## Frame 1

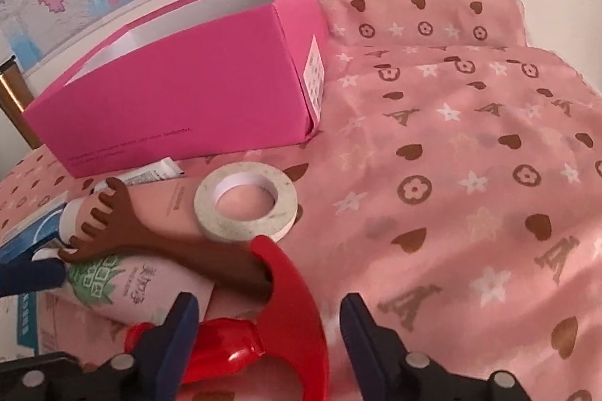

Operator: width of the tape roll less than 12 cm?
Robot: Yes.
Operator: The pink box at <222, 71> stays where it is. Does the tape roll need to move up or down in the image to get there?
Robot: up
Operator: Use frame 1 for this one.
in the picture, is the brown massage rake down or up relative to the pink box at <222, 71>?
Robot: down
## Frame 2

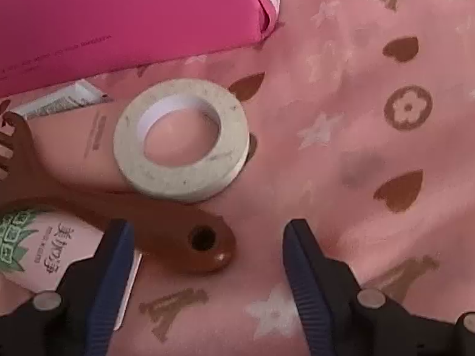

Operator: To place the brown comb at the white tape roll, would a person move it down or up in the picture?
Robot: up
